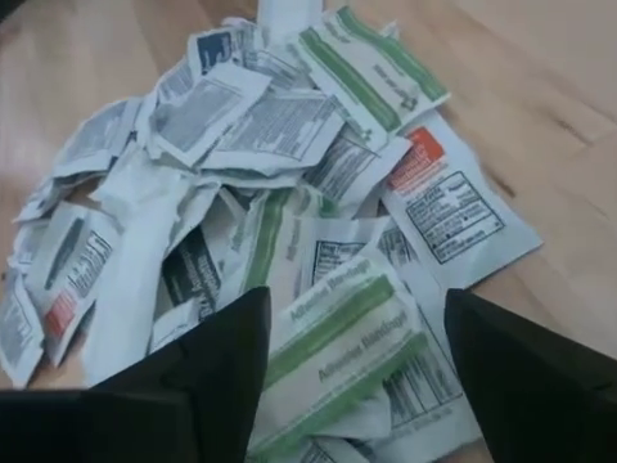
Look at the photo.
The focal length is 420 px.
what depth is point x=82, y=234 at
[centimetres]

20.1 cm

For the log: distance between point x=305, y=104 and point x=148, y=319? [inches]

3.9 in

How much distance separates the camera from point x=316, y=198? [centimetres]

14.1 cm

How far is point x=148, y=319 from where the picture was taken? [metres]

0.150 m

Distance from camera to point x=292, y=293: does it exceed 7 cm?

Yes

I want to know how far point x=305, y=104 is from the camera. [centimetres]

16.3 cm

